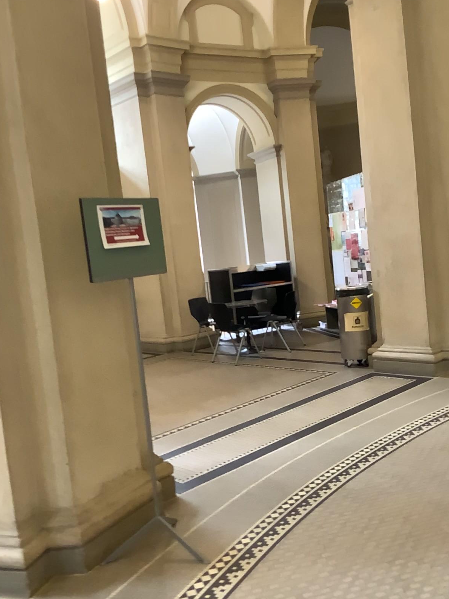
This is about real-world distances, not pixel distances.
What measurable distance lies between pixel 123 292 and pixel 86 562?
1.39 meters

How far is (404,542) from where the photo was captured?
9.52 ft

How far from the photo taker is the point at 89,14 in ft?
11.5

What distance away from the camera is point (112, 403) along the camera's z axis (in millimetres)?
3270

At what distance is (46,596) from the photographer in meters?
2.77

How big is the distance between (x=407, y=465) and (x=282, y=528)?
1082mm

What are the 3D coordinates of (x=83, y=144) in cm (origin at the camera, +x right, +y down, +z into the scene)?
(-77, -84, 326)

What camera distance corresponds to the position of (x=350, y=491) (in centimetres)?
354

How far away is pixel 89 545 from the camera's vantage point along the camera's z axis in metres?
2.98

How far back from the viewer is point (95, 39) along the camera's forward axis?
3.57 metres

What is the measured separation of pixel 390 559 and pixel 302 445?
165 centimetres

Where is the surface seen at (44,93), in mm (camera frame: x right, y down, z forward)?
(-908, -1035, 3014)

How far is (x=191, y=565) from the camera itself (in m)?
2.89

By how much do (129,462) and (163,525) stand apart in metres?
0.40

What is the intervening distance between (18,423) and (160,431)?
7.06 feet

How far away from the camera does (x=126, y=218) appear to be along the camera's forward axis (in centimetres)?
299

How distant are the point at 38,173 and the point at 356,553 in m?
2.38

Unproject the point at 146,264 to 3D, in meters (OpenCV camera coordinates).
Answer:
(-0.40, -0.18, 3.09)
